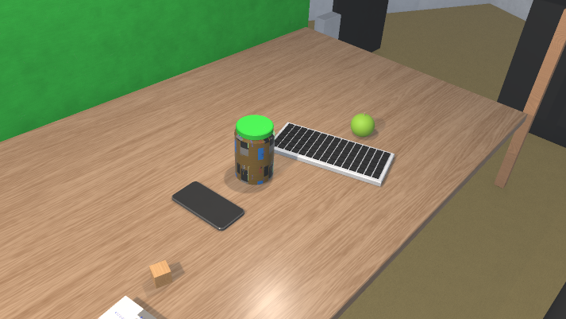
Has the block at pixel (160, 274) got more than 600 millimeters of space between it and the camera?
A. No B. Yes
B
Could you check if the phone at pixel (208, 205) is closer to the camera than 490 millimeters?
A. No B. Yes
A
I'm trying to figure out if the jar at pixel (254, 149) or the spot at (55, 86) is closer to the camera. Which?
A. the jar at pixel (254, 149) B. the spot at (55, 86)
A
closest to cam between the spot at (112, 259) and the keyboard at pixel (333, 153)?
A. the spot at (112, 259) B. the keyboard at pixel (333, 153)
A
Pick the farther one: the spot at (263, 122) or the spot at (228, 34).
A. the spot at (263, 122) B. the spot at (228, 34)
B
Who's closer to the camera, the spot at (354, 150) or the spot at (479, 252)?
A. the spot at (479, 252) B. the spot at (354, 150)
B
